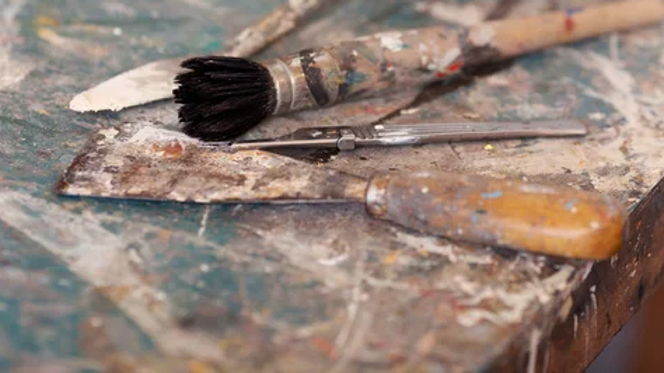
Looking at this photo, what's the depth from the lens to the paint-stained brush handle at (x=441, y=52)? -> I'd estimate 565 mm.
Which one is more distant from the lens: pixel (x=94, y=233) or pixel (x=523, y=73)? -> Pixel (x=523, y=73) is further.
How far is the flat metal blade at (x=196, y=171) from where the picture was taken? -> Close to 487 mm.
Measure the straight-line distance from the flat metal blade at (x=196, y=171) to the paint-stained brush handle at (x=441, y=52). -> 132 mm
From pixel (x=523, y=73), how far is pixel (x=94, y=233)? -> ~216 mm
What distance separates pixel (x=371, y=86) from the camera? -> The depth is 548 mm.
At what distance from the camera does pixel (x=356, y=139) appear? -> Pixel (x=356, y=139) sits about 513 mm away.
